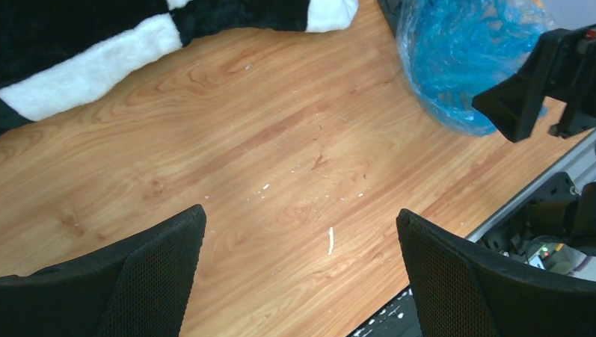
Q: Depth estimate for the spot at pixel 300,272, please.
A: about 15.5in
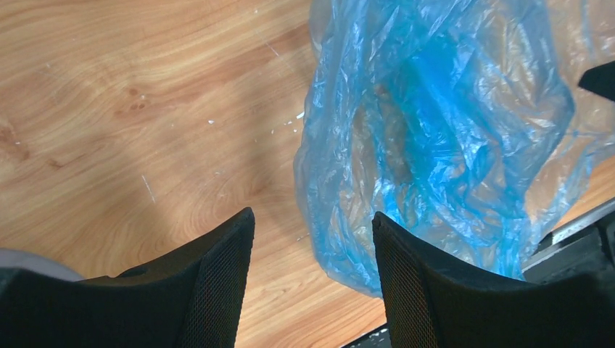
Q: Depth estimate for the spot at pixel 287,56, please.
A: about 9.6in
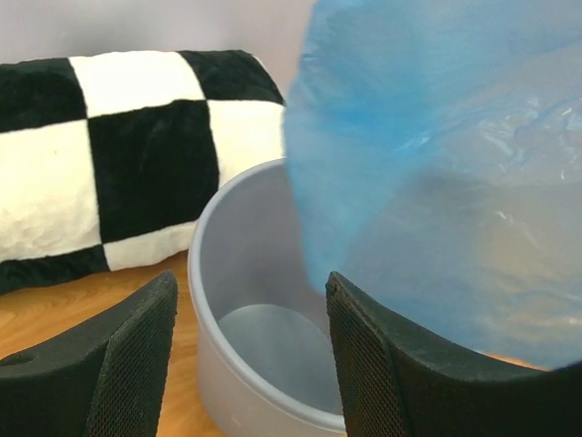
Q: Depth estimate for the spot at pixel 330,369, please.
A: about 23.0in
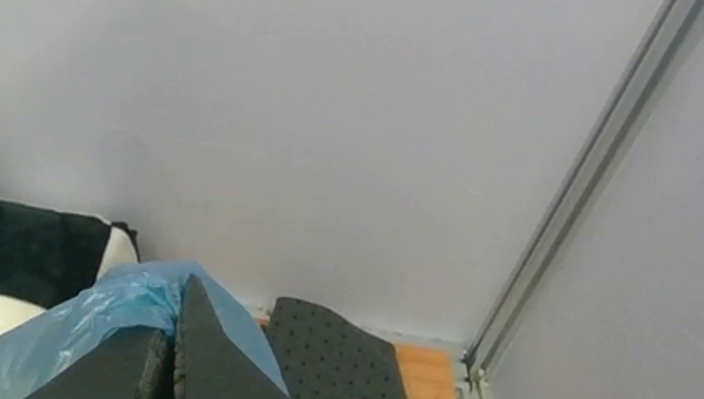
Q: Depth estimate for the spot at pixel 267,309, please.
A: about 37.5in
